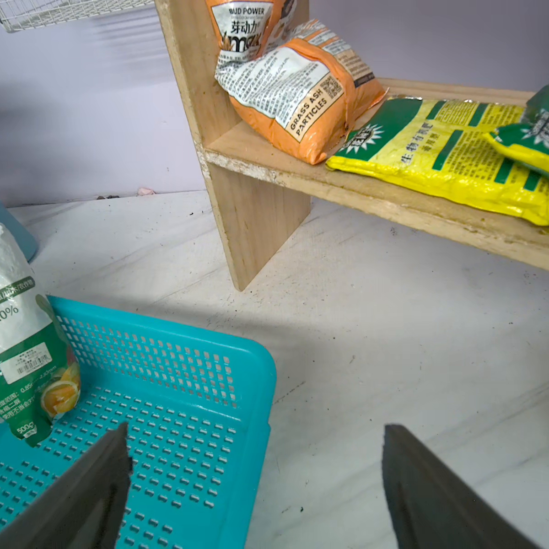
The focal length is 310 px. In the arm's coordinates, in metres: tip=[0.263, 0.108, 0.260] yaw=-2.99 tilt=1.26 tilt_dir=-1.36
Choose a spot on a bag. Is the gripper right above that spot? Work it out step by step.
Bag: at (419, 145)
Where the gripper would land: (302, 546)
Gap right in the picture ≈ 0.112 m
Gap up in the picture ≈ 0.173 m
Picture right, in the arm's axes = (cos(yaw), sin(yaw)) = (cos(-2.99), sin(-2.99)) = (-0.989, -0.151)
Picture up, in the arm's axes = (-sin(yaw), cos(yaw)) = (0.151, -0.989)
Move = gap right * picture right + gap up * picture up = 0.112 * (-0.989, -0.151) + 0.173 * (0.151, -0.989) = (-0.085, -0.188) m
Target = tip + move = (0.263, 0.108) + (-0.085, -0.188) = (0.178, -0.080) m
Length of the move = sqrt((-0.085)^2 + (-0.188)^2) = 0.206 m
Lined up (within 0.02 m)? 0.206 >= 0.02, so no
